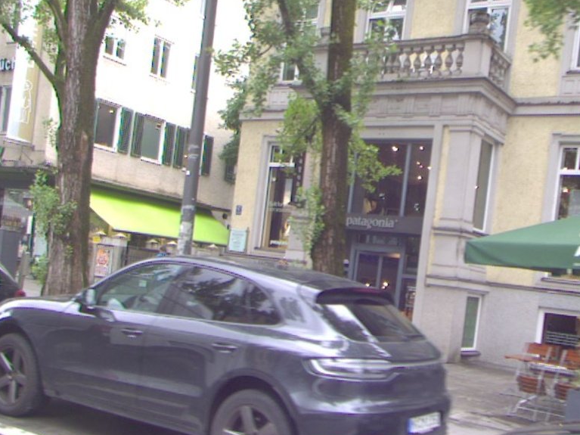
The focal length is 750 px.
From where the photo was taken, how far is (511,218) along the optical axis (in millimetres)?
16124

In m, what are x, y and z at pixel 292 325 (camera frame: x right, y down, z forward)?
(0.02, 0.75, 5.38)

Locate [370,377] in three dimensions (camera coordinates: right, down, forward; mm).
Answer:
(555, 1055, 5017)

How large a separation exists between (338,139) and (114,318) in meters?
5.70

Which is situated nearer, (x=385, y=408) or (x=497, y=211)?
(x=385, y=408)

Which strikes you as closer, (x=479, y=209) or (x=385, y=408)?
(x=385, y=408)

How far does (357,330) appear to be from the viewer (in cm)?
629

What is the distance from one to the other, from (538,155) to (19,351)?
481 inches

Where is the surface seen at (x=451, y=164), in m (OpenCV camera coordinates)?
(3.34, -1.05, 15.38)

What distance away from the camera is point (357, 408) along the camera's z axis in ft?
16.1

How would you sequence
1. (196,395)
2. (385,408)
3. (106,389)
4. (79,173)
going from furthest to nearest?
(79,173), (106,389), (196,395), (385,408)

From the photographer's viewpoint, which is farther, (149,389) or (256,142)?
(256,142)

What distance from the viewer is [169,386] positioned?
585 cm

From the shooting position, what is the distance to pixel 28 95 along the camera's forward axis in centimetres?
2706

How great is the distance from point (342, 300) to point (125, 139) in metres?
24.8

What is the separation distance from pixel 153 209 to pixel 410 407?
2423 cm

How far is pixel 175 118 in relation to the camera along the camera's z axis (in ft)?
103

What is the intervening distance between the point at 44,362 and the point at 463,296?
10177 millimetres

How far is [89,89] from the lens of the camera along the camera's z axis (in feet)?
50.4

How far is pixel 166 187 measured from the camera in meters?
31.0

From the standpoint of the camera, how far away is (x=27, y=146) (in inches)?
1077

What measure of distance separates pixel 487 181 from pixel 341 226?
655 centimetres

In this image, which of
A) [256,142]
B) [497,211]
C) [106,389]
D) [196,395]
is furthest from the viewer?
[256,142]
